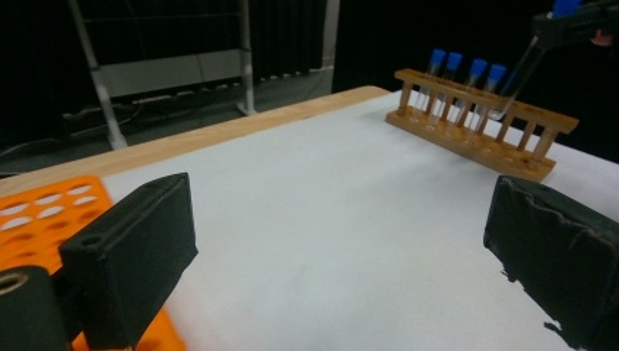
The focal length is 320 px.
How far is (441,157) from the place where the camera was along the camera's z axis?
17.92 inches

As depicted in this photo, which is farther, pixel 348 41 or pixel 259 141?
pixel 348 41

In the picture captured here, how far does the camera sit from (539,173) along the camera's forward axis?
1.336 feet

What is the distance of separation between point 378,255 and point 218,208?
17.2 centimetres

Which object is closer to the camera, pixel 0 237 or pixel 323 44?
pixel 0 237

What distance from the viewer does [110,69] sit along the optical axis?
1.45 m

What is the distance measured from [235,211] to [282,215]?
0.05m

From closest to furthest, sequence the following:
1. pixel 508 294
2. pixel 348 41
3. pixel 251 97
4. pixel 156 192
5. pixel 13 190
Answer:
pixel 156 192
pixel 508 294
pixel 13 190
pixel 348 41
pixel 251 97

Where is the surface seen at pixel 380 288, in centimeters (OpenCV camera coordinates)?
(5.9, 9.5, 26.6)

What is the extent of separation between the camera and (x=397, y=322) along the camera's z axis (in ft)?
0.80

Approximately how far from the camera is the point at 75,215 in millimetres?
250

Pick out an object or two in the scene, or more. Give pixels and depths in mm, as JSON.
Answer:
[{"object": "wooden rack", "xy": [482, 138], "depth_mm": 479}]

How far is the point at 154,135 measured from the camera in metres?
1.71

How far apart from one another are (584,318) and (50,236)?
0.30 meters

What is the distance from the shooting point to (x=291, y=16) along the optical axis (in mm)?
2356

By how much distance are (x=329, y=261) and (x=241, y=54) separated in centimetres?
173.8

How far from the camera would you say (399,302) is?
257 millimetres

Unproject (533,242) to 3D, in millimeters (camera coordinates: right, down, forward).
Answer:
(52, 15, 74)
